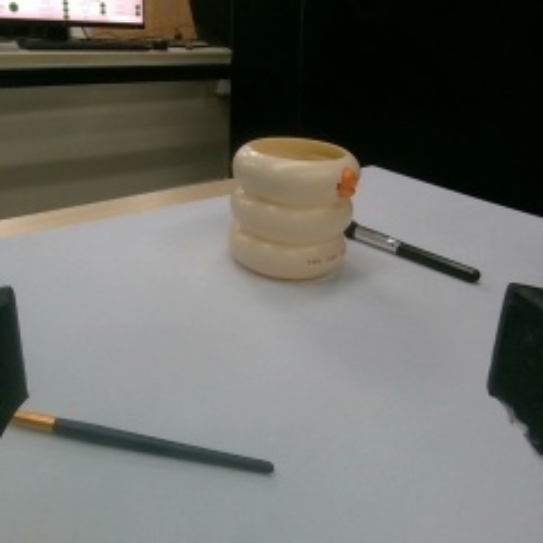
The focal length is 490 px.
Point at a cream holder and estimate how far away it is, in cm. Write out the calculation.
Pixel: (295, 173)
Opposite edges: (231, 204), (350, 211)
Size in pixels = sqrt((350 - 231)**2 + (211 - 204)**2) = 119 px
Physical size ~ 9.5 cm
Depth = focal length * physical size / size in pixels = 490 * 9.5 / 119 = 39.1 cm
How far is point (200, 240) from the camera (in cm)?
46.9
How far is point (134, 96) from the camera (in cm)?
172.1
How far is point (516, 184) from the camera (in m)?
1.05
